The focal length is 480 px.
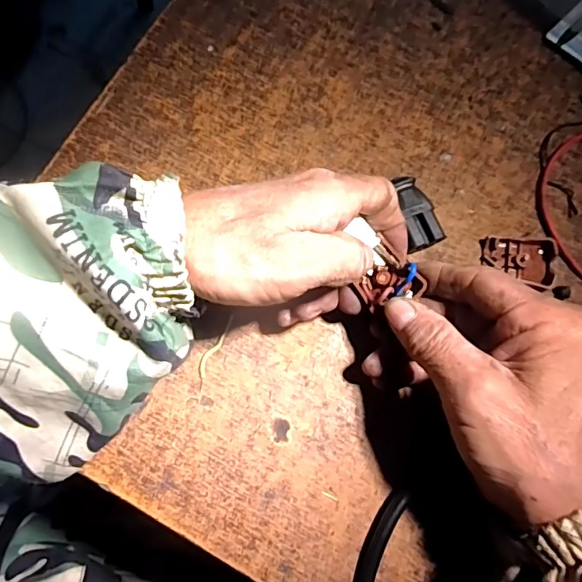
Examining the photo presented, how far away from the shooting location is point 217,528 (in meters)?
0.257

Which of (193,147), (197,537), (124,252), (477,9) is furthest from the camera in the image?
(477,9)

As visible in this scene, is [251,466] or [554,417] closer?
[554,417]

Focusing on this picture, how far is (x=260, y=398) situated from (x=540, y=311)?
0.490 ft

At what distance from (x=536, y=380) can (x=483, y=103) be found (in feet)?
0.698

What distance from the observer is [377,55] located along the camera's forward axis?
341mm

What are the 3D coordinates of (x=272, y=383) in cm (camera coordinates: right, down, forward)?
(-1.2, 5.4, 28.0)

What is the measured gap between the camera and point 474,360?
0.221 m

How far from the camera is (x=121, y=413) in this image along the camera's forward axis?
0.231 meters

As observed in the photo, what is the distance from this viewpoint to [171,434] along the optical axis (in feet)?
0.876

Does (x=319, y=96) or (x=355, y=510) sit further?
(x=319, y=96)

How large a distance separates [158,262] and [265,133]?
0.504ft

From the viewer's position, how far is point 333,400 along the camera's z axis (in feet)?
0.922

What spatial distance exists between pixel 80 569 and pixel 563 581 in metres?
0.413

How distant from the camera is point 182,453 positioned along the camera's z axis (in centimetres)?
26.5

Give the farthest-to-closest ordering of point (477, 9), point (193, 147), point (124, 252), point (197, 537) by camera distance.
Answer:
point (477, 9) > point (193, 147) > point (197, 537) > point (124, 252)

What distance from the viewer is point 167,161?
12.07 inches

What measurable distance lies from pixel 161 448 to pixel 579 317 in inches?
8.50

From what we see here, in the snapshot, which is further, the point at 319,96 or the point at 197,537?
the point at 319,96

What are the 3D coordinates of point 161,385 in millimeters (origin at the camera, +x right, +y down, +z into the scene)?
(-75, 54, 272)

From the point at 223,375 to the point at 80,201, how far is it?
0.128 meters

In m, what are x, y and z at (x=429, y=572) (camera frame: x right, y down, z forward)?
(0.073, 0.150, 0.263)

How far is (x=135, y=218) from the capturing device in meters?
0.200
